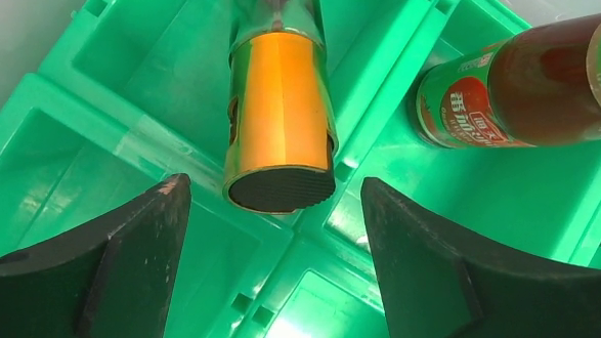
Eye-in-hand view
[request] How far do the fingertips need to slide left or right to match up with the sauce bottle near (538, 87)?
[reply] Approximately 0.101 m right.
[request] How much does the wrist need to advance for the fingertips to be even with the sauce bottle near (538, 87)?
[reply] Around 0.031 m to go.
